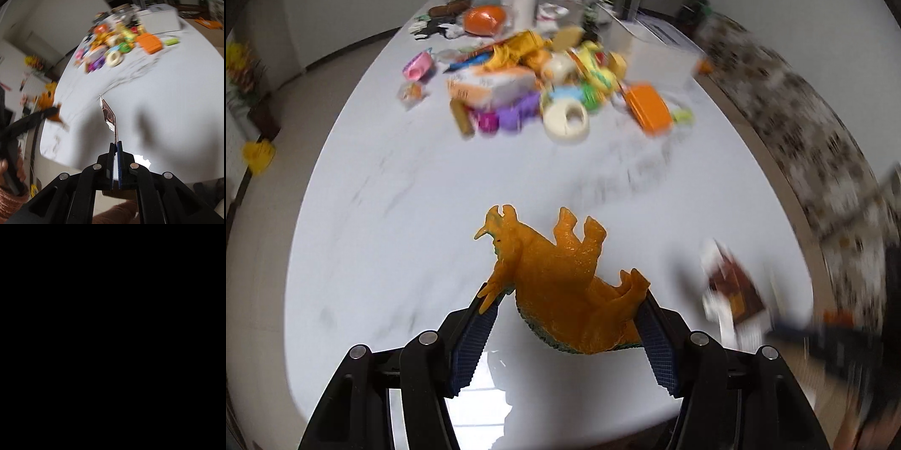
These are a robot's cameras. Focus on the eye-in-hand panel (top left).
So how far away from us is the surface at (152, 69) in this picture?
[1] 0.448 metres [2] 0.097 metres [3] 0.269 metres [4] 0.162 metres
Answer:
3
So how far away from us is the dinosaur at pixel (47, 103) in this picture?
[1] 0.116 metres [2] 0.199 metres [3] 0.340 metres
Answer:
2
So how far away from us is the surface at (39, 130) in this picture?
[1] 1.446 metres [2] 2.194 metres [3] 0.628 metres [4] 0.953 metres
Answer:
2
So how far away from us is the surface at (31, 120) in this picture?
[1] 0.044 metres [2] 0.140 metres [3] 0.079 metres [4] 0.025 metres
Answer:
2
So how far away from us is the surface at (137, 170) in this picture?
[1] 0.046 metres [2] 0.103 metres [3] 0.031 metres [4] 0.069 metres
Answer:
4
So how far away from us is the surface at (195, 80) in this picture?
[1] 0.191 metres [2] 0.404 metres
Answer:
1
